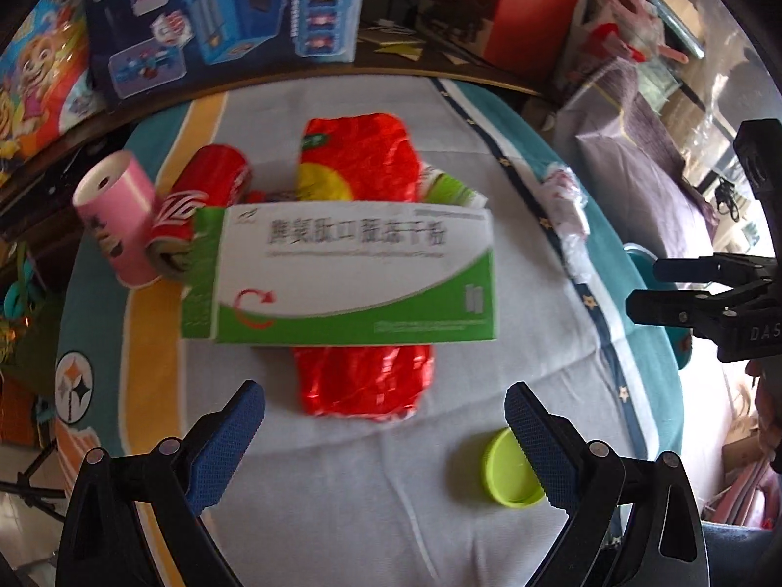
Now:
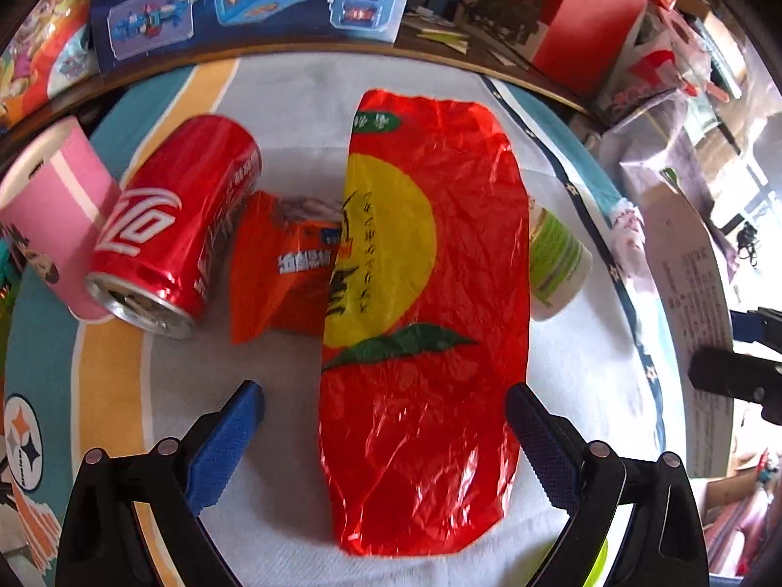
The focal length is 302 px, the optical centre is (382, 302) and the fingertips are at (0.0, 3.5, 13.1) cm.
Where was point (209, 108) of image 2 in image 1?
[210, 137]
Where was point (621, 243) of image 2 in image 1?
[548, 197]
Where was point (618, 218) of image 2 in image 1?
[549, 179]
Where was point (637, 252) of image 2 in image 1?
[562, 203]
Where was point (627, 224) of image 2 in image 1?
[556, 181]
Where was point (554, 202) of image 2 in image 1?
[484, 173]
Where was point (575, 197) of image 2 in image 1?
[507, 167]
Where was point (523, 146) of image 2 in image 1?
[460, 133]
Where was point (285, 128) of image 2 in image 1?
[268, 147]
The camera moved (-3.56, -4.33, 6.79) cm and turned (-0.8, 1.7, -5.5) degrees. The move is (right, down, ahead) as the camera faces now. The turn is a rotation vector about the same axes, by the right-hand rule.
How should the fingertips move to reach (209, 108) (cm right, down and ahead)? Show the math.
Match in image 1: (210, 137)
Lens distortion: too large to triangulate
Depth: about 19.2 cm
Right of the camera: about -15.2 cm
Down from the camera: about -17.0 cm
From the fingertips = (right, down, depth) - fingertips = (-15.2, -17.0, 19.2) - (0.0, 3.5, 13.1) = (-15.2, -20.5, 6.1) cm
Would closing now pinch that exact spot? no
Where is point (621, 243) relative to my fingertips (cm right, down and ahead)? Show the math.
Match in image 1: (548, 197)
Lens distortion: too large to triangulate
Depth: about 19.2 cm
Right of the camera: about 20.3 cm
Down from the camera: about -5.0 cm
From the fingertips = (right, down, depth) - fingertips = (20.3, -5.0, 19.2) - (0.0, 3.5, 13.1) = (20.3, -8.5, 6.1) cm
Would closing now pinch that exact spot? no
